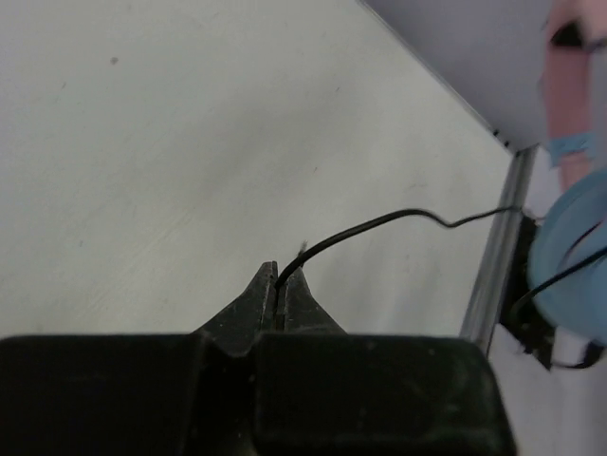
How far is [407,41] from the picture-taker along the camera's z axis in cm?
65.1

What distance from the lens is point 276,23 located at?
0.488 meters

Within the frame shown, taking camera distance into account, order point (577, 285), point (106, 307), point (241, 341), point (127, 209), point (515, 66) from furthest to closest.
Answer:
point (515, 66) > point (127, 209) > point (106, 307) > point (577, 285) > point (241, 341)

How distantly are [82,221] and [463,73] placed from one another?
64.1 cm

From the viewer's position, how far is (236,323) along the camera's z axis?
8.6 cm

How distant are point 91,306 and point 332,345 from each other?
11.95 inches

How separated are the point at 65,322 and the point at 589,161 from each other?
41.5 centimetres

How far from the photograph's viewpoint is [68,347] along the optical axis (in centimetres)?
3.4

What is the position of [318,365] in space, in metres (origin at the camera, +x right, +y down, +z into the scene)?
(0.002, 0.012, 0.032)

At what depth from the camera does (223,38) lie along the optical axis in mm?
438

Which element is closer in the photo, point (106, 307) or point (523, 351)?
point (106, 307)

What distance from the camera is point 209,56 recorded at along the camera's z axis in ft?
1.375

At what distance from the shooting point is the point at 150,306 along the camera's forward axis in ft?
1.002

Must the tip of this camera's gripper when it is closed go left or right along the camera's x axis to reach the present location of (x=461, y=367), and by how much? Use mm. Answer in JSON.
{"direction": "right", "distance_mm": 20}

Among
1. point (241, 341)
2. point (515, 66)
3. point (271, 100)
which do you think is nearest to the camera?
point (241, 341)

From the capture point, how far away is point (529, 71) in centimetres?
60.4

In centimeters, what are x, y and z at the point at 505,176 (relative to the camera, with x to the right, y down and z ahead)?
(34.9, -9.2, 61.5)

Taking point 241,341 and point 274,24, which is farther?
point 274,24

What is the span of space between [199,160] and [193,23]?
17.9cm

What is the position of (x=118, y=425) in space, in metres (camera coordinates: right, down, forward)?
(-0.014, 0.015, 0.030)

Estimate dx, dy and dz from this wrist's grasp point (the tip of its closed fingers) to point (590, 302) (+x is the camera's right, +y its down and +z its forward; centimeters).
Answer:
(14.2, 1.6, 2.1)

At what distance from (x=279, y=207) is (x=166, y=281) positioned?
13.8 cm

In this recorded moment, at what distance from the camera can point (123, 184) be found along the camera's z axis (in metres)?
0.329

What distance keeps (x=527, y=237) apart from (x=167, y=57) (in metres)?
0.559

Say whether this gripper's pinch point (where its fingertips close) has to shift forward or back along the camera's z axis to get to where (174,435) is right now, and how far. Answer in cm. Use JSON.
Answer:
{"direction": "back", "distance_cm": 11.5}

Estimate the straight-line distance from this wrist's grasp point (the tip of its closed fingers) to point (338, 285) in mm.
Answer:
253

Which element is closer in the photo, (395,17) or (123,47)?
(123,47)
